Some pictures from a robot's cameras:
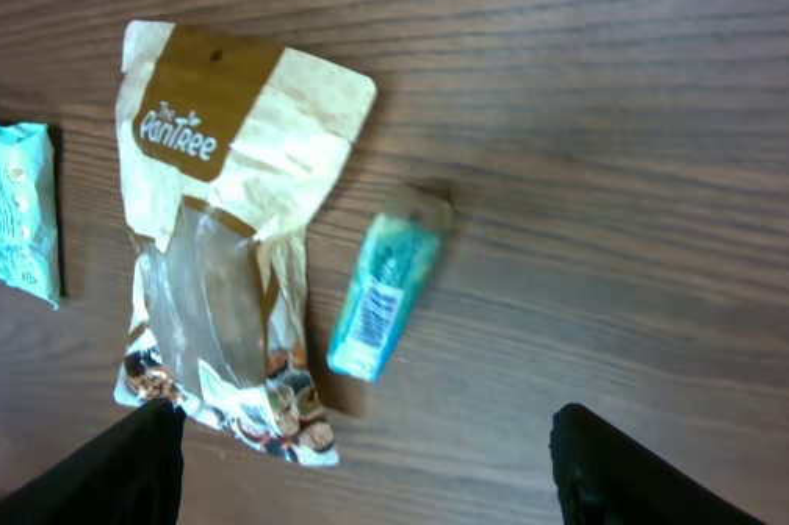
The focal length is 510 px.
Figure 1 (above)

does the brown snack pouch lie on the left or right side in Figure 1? Left.
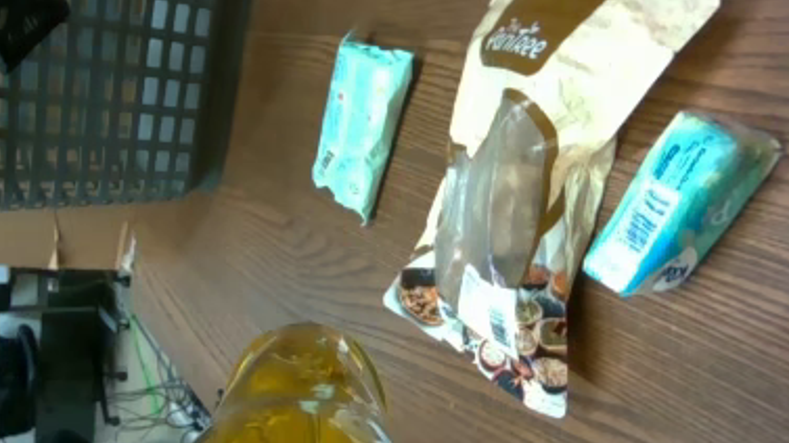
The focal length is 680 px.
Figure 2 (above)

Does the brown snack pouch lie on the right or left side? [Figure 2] Right.
